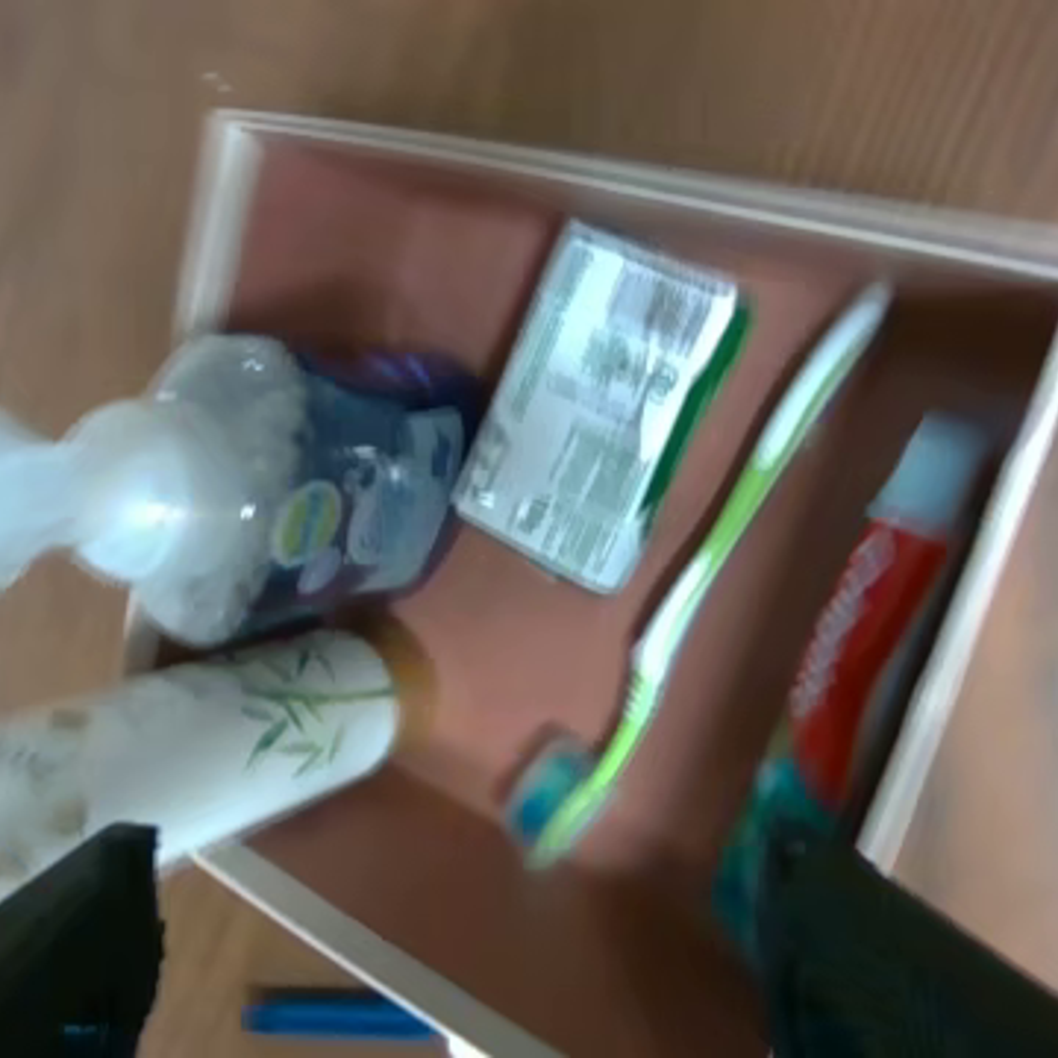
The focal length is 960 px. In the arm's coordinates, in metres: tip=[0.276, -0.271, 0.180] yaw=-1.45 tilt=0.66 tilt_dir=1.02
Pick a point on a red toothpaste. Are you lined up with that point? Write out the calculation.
Red toothpaste: pixel (874, 633)
Spot straight below the gripper: (802, 621)
Error right in the picture ≈ 0.021 m
Error up in the picture ≈ 0.002 m
Picture right, in the arm's axes = (cos(yaw), sin(yaw)) = (cos(-1.45), sin(-1.45)) = (0.121, -0.993)
Picture up, in the arm's axes = (-sin(yaw), cos(yaw)) = (0.993, 0.121)
Move = error right × picture right + error up × picture up = 0.021 × (0.121, -0.993) + 0.002 × (0.993, 0.121) = (0.005, -0.021) m
Goal = tip + move = (0.276, -0.271) + (0.005, -0.021) = (0.281, -0.292) m
Distance to move = √(0.005² + (-0.021)²) = 0.022 m
Lined up (within 0.02 m)? 0.022 ≥ 0.02, so no
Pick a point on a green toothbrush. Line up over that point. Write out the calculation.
Green toothbrush: pixel (703, 571)
Spot straight below the gripper: (802, 621)
Error right in the picture ≈ -0.024 m
Error up in the picture ≈ 0.013 m
Picture right, in the arm's axes = (cos(yaw), sin(yaw)) = (cos(-1.45), sin(-1.45)) = (0.121, -0.993)
Picture up, in the arm's axes = (-sin(yaw), cos(yaw)) = (0.993, 0.121)
Move = error right × picture right + error up × picture up = -0.024 × (0.121, -0.993) + 0.013 × (0.993, 0.121) = (0.010, 0.025) m
Goal = tip + move = (0.276, -0.271) + (0.010, 0.025) = (0.286, -0.246) m
Distance to move = √(0.010² + 0.025²) = 0.027 m
Lined up to begin with (within 0.02 m)? 0.027 ≥ 0.02, so no
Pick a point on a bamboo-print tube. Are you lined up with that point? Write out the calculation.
Bamboo-print tube: pixel (22, 821)
Spot straight below the gripper: (802, 621)
Error right in the picture ≈ -0.119 m
Error up in the picture ≈ -0.032 m
Picture right, in the arm's axes = (cos(yaw), sin(yaw)) = (cos(-1.45), sin(-1.45)) = (0.121, -0.993)
Picture up, in the arm's axes = (-sin(yaw), cos(yaw)) = (0.993, 0.121)
Move = error right × picture right + error up × picture up = -0.119 × (0.121, -0.993) + (-0.032) × (0.993, 0.121) = (-0.046, 0.114) m
Goal = tip + move = (0.276, -0.271) + (-0.046, 0.114) = (0.230, -0.157) m
Distance to move = √((-0.046)² + 0.114²) = 0.123 m
Lined up (within 0.02 m)? 0.123 ≥ 0.02, so no
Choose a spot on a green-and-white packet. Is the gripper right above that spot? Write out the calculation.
Green-and-white packet: pixel (601, 404)
Spot straight below the gripper: (802, 621)
Error right in the picture ≈ -0.047 m
Error up in the picture ≈ 0.057 m
Picture right, in the arm's axes = (cos(yaw), sin(yaw)) = (cos(-1.45), sin(-1.45)) = (0.121, -0.993)
Picture up, in the arm's axes = (-sin(yaw), cos(yaw)) = (0.993, 0.121)
Move = error right × picture right + error up × picture up = -0.047 × (0.121, -0.993) + 0.057 × (0.993, 0.121) = (0.051, 0.054) m
Goal = tip + move = (0.276, -0.271) + (0.051, 0.054) = (0.327, -0.217) m
Distance to move = √(0.051² + 0.054²) = 0.074 m
Lined up (within 0.02 m)? 0.074 ≥ 0.02, so no
